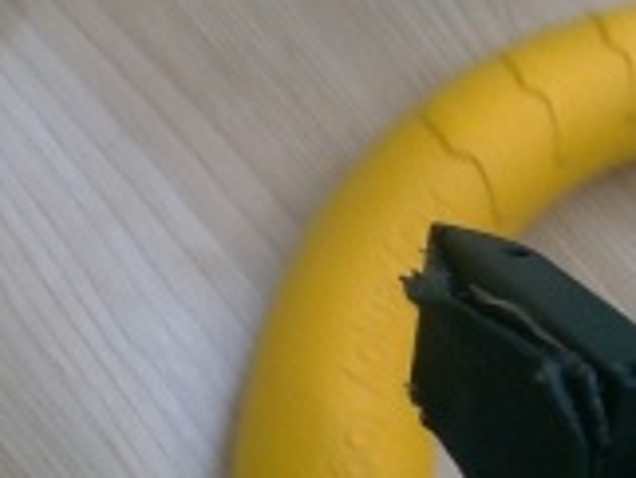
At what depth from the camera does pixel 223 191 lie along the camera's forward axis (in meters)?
0.233

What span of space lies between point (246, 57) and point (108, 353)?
9.9 centimetres

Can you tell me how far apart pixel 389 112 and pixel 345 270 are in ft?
0.259

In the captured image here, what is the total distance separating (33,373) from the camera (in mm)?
201

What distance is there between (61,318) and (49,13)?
0.097 metres

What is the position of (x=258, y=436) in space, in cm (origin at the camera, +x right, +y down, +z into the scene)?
(-1.2, 4.0, 17.4)

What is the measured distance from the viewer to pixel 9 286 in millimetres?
209

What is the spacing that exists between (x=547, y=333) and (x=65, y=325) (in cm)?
14.9

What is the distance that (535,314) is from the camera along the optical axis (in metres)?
0.087

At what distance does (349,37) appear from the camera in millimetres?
263

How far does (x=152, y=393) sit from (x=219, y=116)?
8.2 cm

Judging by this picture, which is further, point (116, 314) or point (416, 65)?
point (416, 65)

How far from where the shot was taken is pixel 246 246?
22.7 cm

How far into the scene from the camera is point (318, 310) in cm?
18.5

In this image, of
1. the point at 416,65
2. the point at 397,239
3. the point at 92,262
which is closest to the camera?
the point at 397,239

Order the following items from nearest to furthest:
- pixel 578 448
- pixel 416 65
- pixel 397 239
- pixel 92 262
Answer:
pixel 578 448
pixel 397 239
pixel 92 262
pixel 416 65

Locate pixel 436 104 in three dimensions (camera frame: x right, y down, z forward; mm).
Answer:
(26, -32, 213)

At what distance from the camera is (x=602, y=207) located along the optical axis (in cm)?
25.3

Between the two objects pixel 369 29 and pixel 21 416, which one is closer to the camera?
pixel 21 416

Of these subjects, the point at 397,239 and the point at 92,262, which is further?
the point at 92,262

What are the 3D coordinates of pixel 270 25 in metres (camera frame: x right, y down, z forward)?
(-0.015, -0.064, 0.260)

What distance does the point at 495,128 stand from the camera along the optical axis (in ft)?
0.681
